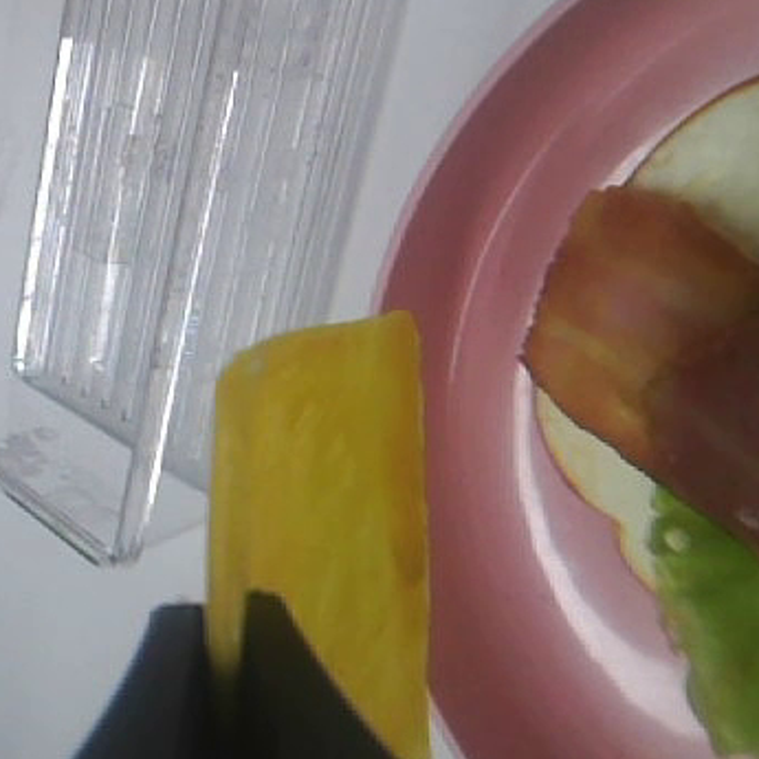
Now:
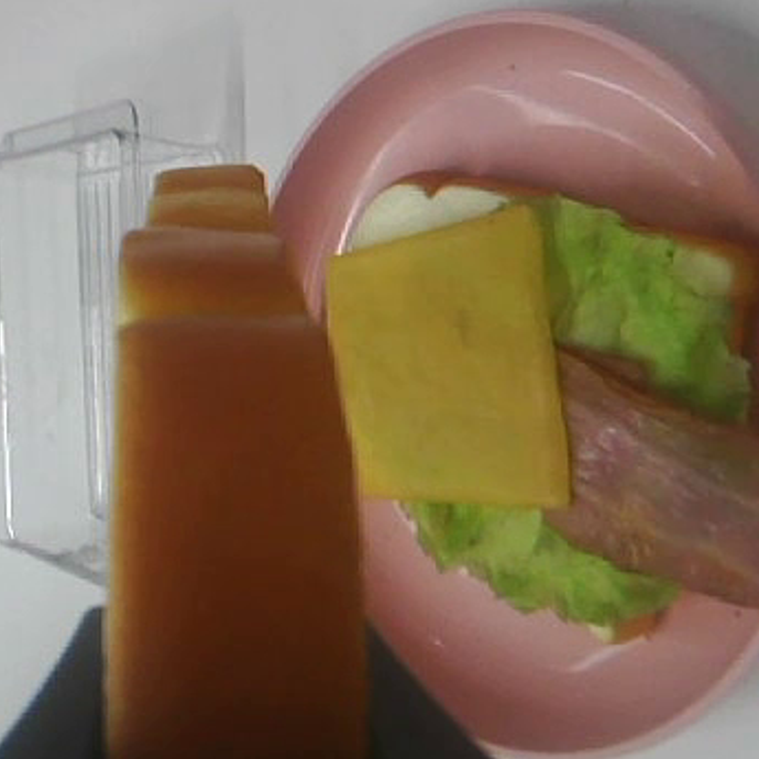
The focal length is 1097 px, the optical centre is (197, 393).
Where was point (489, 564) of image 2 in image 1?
out of view
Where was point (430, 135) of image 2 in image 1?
out of view
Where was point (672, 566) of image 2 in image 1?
out of view
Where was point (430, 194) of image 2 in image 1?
out of view
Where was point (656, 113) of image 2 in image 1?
out of view
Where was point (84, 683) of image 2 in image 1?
on the gripper
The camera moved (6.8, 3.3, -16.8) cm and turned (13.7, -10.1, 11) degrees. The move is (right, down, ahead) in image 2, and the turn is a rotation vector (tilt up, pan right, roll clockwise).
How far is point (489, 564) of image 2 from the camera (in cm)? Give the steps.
Same point in image 1: out of view, so can't triangulate
Estimated depth ≈ 31.8 cm
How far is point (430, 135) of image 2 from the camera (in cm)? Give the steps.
Same point in image 1: out of view, so can't triangulate
Estimated depth ≈ 35.5 cm
